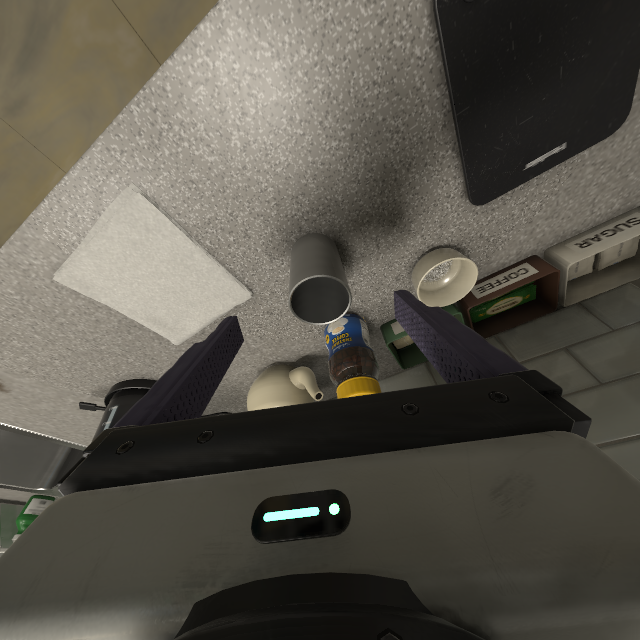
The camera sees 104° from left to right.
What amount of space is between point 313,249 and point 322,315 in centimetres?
8.4

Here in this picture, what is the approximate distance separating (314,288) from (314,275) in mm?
101

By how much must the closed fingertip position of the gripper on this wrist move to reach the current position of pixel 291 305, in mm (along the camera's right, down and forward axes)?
(-30, -14, 83)

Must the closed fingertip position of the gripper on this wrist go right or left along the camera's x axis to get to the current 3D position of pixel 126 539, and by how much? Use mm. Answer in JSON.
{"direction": "left", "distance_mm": 35}

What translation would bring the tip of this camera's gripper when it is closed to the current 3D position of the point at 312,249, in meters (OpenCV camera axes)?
(-0.006, -0.085, 0.104)

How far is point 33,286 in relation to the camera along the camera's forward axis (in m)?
0.375

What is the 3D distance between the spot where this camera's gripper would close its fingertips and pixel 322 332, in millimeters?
283

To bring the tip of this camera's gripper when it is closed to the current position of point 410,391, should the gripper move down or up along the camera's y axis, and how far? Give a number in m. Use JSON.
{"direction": "down", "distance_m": 0.024}

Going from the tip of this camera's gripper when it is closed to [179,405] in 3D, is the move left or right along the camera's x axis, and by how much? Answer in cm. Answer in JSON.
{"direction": "left", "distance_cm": 6.2}

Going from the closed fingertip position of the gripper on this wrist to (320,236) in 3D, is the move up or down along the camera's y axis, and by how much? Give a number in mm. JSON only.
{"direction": "up", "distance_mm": 112}

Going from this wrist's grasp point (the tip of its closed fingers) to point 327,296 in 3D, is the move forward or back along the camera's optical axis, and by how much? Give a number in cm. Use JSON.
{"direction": "forward", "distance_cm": 14.0}

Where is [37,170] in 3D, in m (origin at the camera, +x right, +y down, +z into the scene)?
(-1.156, -0.612, 1.023)

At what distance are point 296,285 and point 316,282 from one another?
10.9 centimetres

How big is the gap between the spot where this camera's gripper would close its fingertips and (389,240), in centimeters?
22.5

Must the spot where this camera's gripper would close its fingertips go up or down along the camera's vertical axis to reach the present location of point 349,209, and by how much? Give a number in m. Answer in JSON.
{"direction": "up", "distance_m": 0.145}

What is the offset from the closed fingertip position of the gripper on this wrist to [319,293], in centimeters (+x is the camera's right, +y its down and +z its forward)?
(0.2, -3.5, 15.0)

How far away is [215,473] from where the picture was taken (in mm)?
62

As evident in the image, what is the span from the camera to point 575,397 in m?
0.406

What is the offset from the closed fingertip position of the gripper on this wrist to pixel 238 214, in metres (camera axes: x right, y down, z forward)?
(-0.104, -0.136, 0.120)

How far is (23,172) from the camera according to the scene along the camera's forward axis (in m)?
1.024
